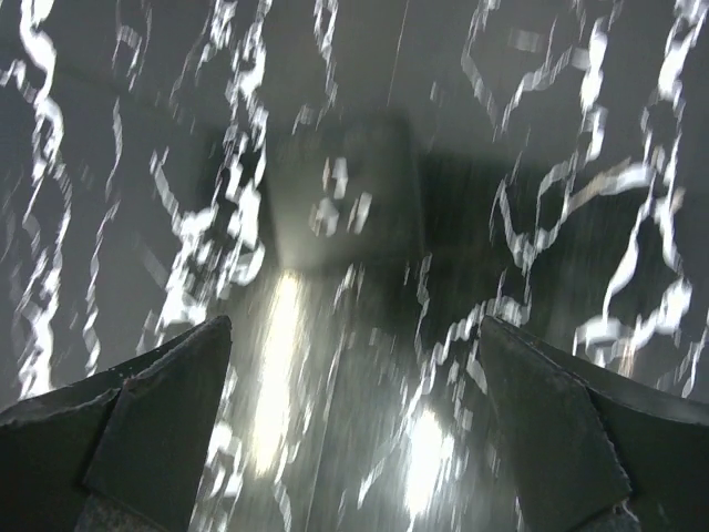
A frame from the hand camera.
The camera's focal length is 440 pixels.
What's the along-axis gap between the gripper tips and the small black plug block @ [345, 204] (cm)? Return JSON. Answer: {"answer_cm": 9.4}
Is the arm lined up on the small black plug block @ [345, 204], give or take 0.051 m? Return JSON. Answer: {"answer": true}
